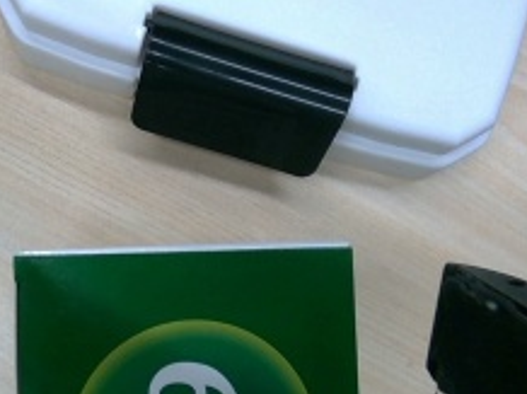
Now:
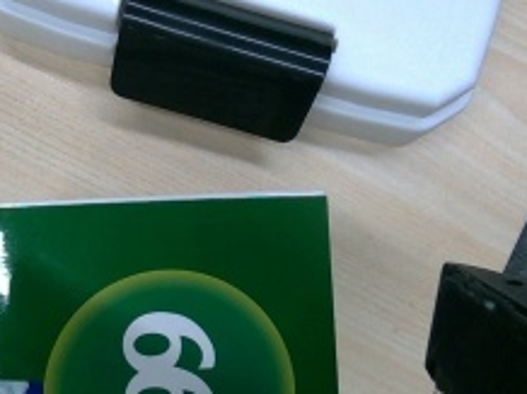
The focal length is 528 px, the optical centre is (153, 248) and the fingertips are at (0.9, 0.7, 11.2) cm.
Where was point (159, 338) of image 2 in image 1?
[185, 388]
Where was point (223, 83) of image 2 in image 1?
[244, 119]
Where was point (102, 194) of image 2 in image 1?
[123, 230]
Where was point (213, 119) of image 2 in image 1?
[234, 153]
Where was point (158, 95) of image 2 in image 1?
[178, 129]
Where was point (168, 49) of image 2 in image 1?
[189, 85]
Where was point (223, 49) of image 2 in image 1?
[244, 86]
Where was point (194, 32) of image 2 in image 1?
[215, 68]
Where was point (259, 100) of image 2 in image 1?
[280, 136]
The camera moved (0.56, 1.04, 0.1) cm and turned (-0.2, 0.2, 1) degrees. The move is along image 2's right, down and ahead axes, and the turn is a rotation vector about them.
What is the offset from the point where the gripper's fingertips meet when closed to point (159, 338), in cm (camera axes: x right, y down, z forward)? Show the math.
Same point in image 1: (185, 388)
Lens distortion: small
Without the rotation = (185, 388) rotated by (0.2, -0.2, -1) degrees = (186, 385)
Parallax in y = 385 − 338 = 47 px
Pixels from centre = 385 − 248 = 137 px
Depth = (focal length × move down − pixels from centre × move ahead) / parallax = (528 × 1.04 − 137 × 0.1) / 47 = (549.12 − 13.7) / 47 = 535.42 / 47 = 11.4 cm
Right of the camera = (x − centre x) × depth / focal length = (159 − 153) × 11.4 / 528 = 0.1 cm
Down from the camera = (y − centre y) × depth / focal length = (338 − 248) × 11.4 / 528 = 1.9 cm
From the fingertips = (right, down, depth) − fingertips = (0.1, 1.9, 11.4) − (0.9, 0.7, 11.2) = (-0.8, 1.2, 0.2) cm
Between the fingers? maybe
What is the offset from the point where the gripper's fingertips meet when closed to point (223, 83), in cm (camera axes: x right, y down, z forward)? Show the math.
Same point in image 1: (244, 119)
Lens distortion: small
Without the rotation = (244, 119) rotated by (0.2, -0.2, -1) degrees = (240, 116)
Parallax in y = 116 − 83 = 33 px
Pixels from centre = 116 − 248 = -132 px
Depth = (focal length × move down − pixels from centre × move ahead) / parallax = (528 × 1.04 − (-132) × 0.1) / 33 = (549.12 − (-13.2)) / 33 = 562.32 / 33 = 17.0 cm
Right of the camera = (x − centre x) × depth / focal length = (223 − 153) × 17.0 / 528 = 2.3 cm
Down from the camera = (y − centre y) × depth / focal length = (83 − 248) × 17.0 / 528 = -5.3 cm
From the fingertips = (right, down, depth) − fingertips = (2.3, -5.3, 17.0) − (0.9, 0.7, 11.2) = (1.4, -6.0, 5.8) cm
Between the fingers? no
